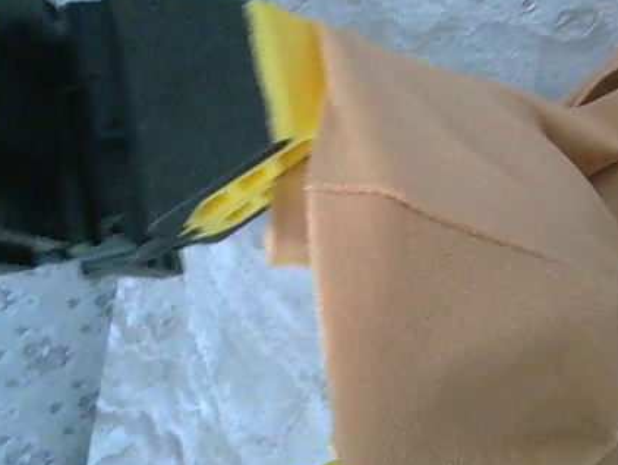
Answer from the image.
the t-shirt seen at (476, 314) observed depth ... 7.4 cm
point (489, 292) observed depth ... 7.6 cm
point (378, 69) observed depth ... 12.8 cm
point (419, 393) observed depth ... 6.8 cm
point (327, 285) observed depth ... 7.6 cm
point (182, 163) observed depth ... 13.3 cm
